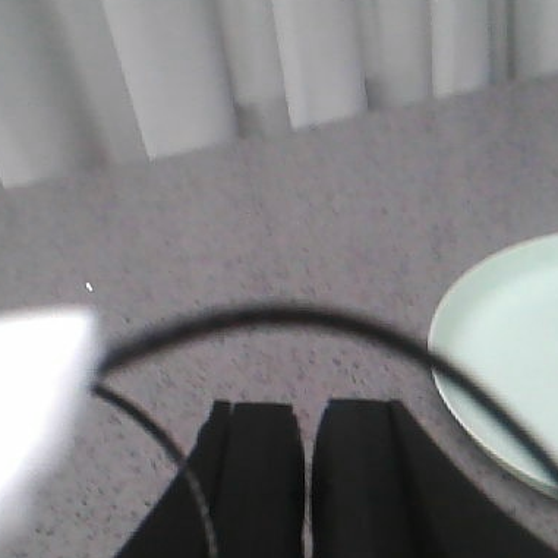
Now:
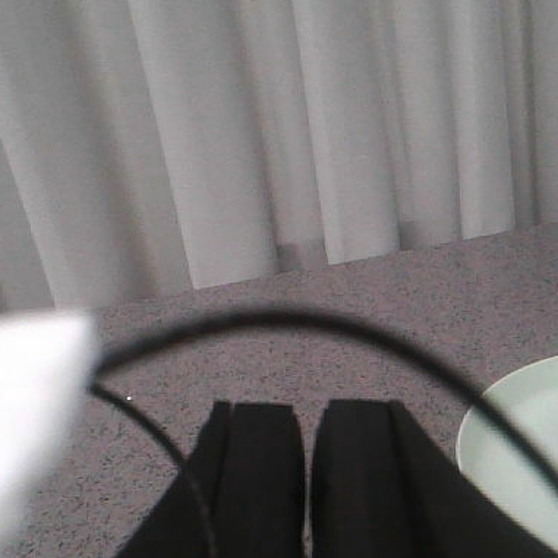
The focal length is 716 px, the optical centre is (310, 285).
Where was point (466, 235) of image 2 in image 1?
[438, 88]
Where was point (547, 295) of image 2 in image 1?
[521, 164]
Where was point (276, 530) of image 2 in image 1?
on the gripper
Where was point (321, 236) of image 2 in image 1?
[283, 95]
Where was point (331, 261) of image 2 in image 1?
[295, 123]
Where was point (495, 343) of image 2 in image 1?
[468, 221]
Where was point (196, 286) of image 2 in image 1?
[151, 153]
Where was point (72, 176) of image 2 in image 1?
[0, 31]
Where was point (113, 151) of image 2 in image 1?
[44, 0]
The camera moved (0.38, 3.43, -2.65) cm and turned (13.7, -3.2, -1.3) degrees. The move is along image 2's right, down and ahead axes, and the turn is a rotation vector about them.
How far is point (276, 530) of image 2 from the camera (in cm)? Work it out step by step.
In image 1: it moves with the camera, so can't triangulate
Depth ≈ 8.3 cm
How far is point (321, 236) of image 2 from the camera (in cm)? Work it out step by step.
In image 1: (283, 95)
Lens distortion: small
Without the rotation = (283, 95) rotated by (-13.7, 3.2, 1.3) degrees = (326, 270)
Disparity in y = 270 - 236 = 34 px
Pixels from centre = 270 - 285 = -15 px
Depth = (focal length · move down - pixels from centre · move ahead) / disparity = (716 · 3.43 - (-15) · (-2.65)) / 34 = (2455.88 - 39.75) / 34 = 2416.13 / 34 = 71.1 cm
